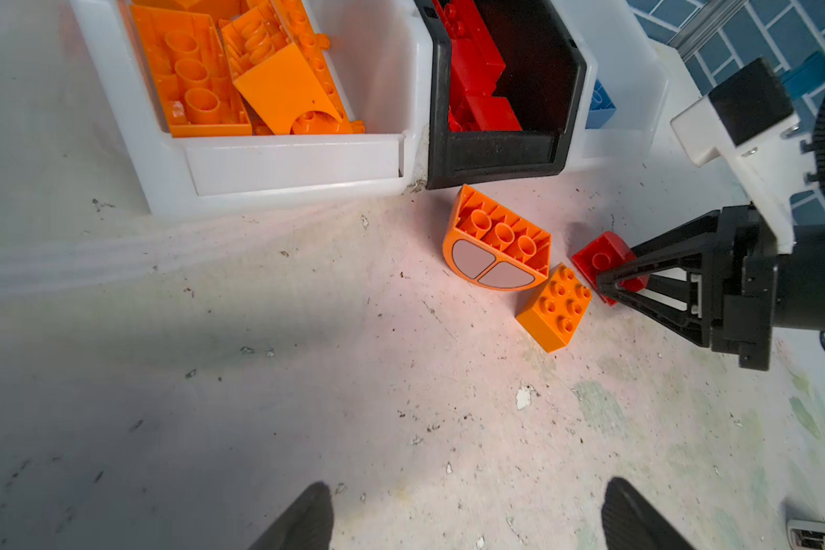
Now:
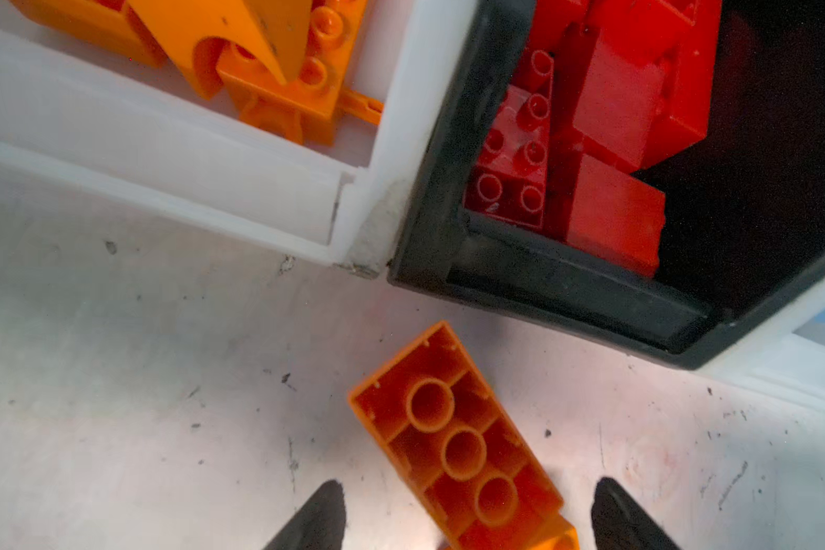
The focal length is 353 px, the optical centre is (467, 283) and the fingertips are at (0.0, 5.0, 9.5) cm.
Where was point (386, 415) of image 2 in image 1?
[470, 230]
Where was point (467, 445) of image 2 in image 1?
[504, 230]
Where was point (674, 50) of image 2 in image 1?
[468, 32]
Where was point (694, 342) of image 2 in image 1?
[555, 153]
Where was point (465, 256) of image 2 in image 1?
[455, 154]
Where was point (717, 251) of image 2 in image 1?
[540, 109]
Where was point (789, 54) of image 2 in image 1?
[517, 13]
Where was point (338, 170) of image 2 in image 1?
[395, 137]
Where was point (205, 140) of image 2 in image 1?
[345, 147]
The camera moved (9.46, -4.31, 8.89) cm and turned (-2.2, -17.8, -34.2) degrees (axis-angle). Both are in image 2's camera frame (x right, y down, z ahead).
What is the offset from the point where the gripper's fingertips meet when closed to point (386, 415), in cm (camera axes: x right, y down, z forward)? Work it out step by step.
Same point in image 1: (470, 230)
Lens distortion: small
With the camera's turn undone = (470, 230) rotated by (2.2, 17.8, 34.2) degrees = (614, 258)
Disparity in x = 614 - 386 = 228 px
Pixels from centre = 614 - 467 = 147 px
Depth = (focal length · move right - pixels from centre · move ahead) / disparity = (353 · 9.46 - 147 · 8.89) / 228 = (3339.38 - 1306.83) / 228 = 2032.55 / 228 = 8.9 cm
Right of the camera ≈ -2.0 cm
Down from the camera ≈ 3.1 cm
Offset = (right, down, depth) - fingertips = (-2.0, 3.1, 8.9) - (0.0, 5.0, 9.5) = (-2.0, -1.9, -0.6) cm
Is that point where the fingertips would close? no
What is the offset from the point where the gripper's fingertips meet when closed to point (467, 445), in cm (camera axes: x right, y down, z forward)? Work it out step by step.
Same point in image 1: (504, 230)
Lens distortion: small
With the camera's turn undone = (504, 230) rotated by (2.2, 17.8, 34.2) degrees = (647, 278)
Disparity in x = 647 - 467 = 180 px
Pixels from centre = 647 - 467 = 180 px
Depth = (focal length · move right - pixels from centre · move ahead) / disparity = (353 · 9.46 - 180 · 8.89) / 180 = (3339.38 - 1600.2) / 180 = 1739.18 / 180 = 9.7 cm
Right of the camera ≈ 0.0 cm
Down from the camera ≈ 4.1 cm
Offset = (right, down, depth) - fingertips = (0.0, 4.1, 9.7) - (0.0, 5.0, 9.5) = (0.0, -0.9, 0.2) cm
Is that point where the fingertips would close? maybe
